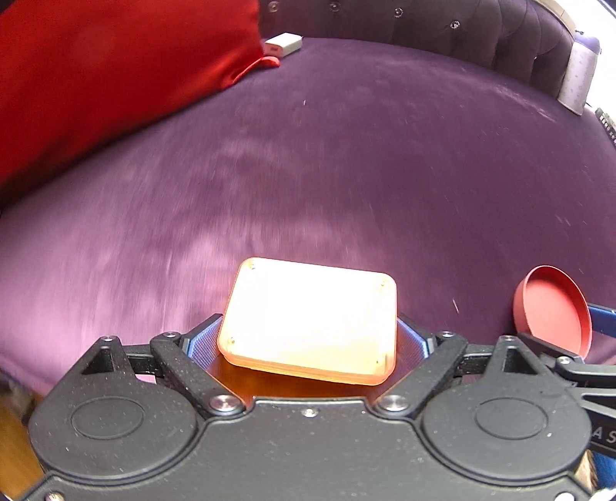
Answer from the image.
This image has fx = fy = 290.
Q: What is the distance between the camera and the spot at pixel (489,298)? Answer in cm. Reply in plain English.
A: The distance between the lens and the spot at pixel (489,298) is 16.5 cm.
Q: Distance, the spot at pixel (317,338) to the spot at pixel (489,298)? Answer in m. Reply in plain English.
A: The direct distance between the spot at pixel (317,338) and the spot at pixel (489,298) works out to 0.129 m.
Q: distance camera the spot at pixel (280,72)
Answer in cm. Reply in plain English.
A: Looking through the camera, the spot at pixel (280,72) is about 27.9 cm away.
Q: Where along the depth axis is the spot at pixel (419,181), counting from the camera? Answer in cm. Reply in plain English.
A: Seen from the camera, the spot at pixel (419,181) lies at a depth of 20.6 cm.
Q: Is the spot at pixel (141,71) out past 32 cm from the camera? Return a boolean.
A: false
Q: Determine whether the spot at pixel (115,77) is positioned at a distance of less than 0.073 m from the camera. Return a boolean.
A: false
